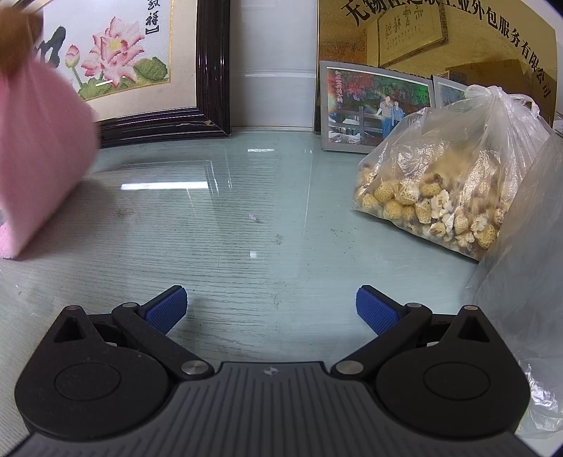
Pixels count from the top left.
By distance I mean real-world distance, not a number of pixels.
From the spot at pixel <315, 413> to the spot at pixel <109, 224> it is 24.3 centimeters.
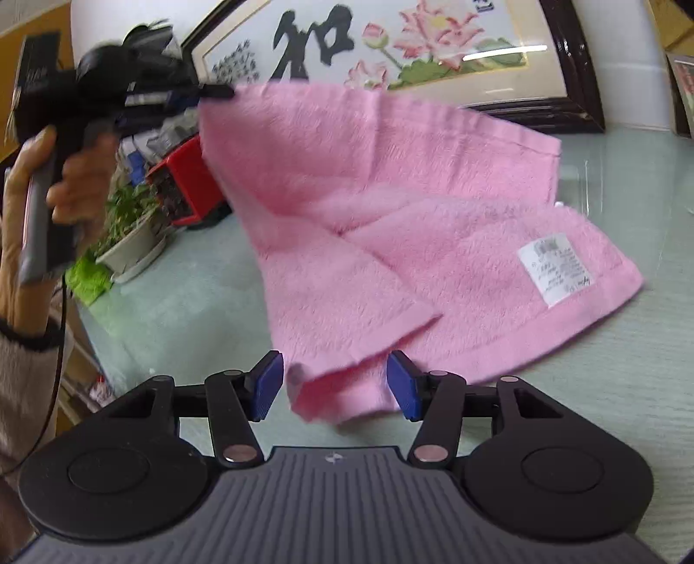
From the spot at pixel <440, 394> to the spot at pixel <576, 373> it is 11.4 centimeters.
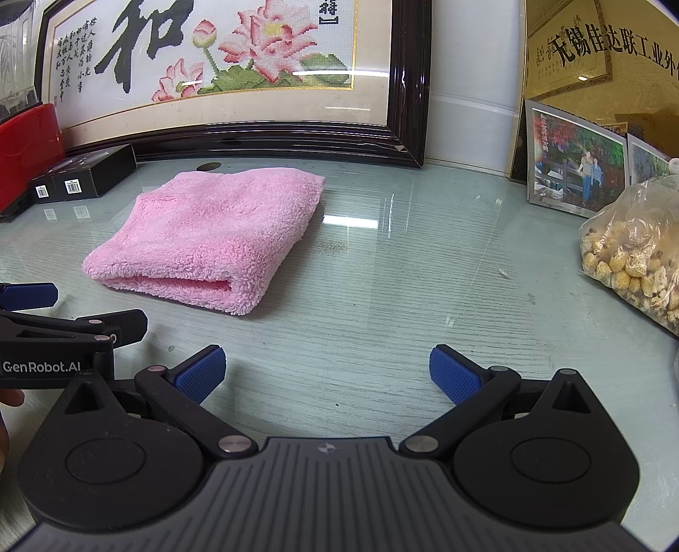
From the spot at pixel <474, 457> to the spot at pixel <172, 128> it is 51.4 centimeters.
